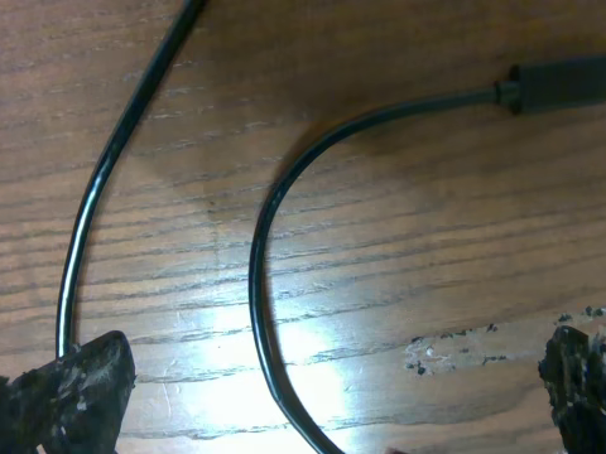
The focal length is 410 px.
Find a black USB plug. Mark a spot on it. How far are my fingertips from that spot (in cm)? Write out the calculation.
Where the fingertips would meet: at (330, 375), depth: about 9.5 cm
Black USB plug: at (575, 82), depth: about 12.3 cm
Forward = object depth - fingertip depth = 12.3 - 9.5 = 2.8 cm
Right of the fingertips: about 7.4 cm
Down from the fingertips: about -7.8 cm
Straight-line distance = sqrt(forward^2 + right^2 + down^2) = sqrt(2.8^2 + 7.4^2 + (-7.8)^2) = 11.1 cm
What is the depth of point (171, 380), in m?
0.153
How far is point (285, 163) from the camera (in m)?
0.134
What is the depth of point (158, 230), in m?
0.140
